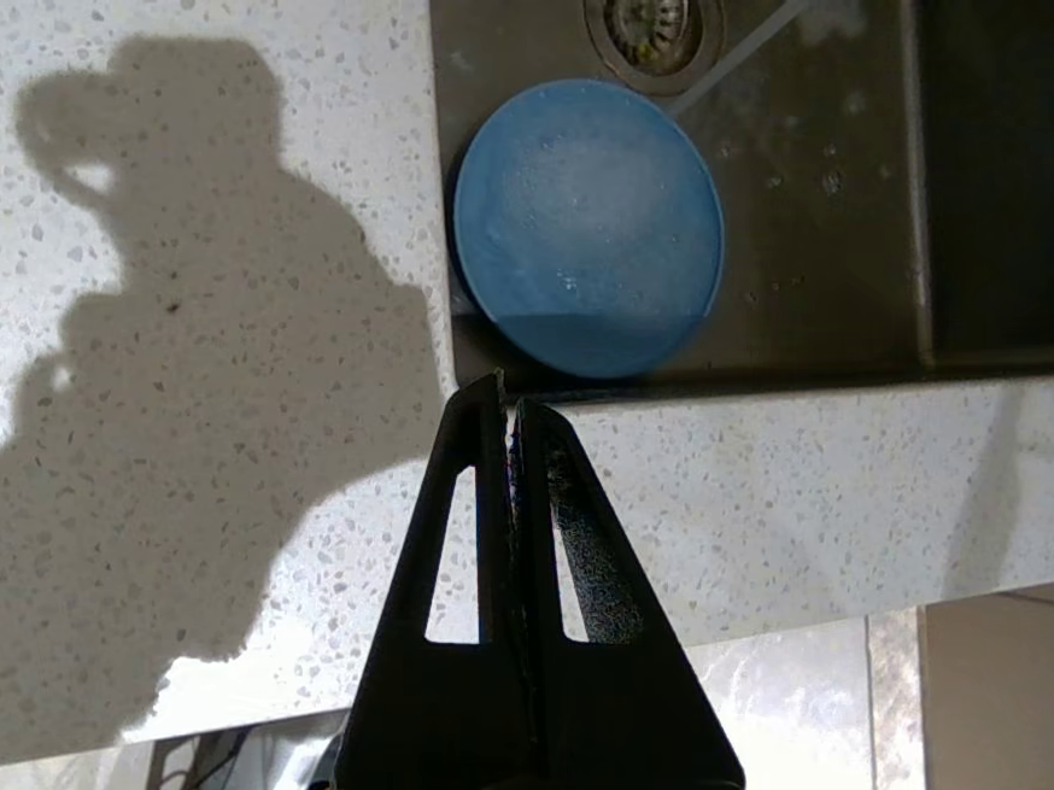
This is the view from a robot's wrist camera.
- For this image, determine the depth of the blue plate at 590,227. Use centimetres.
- 52.9 centimetres
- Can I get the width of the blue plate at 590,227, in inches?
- 7.9 inches
